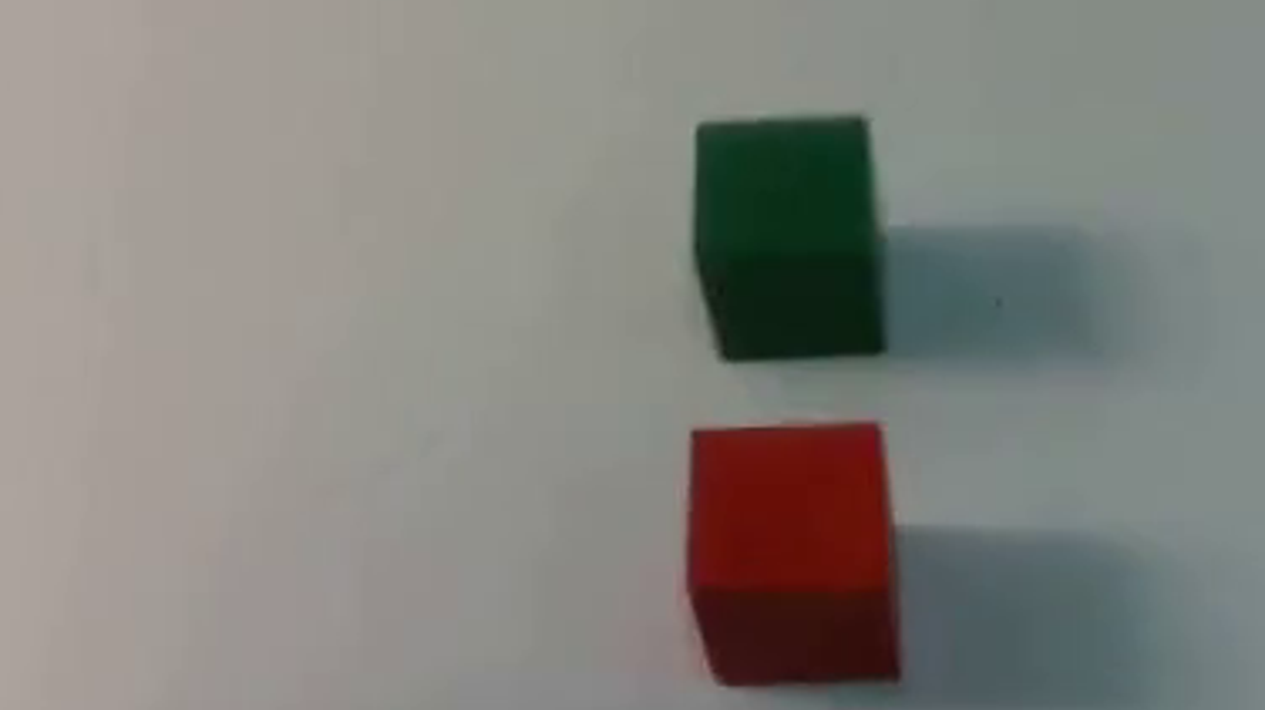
1. I'm wondering whether the red cube is less wide than 2.2 cm.
No.
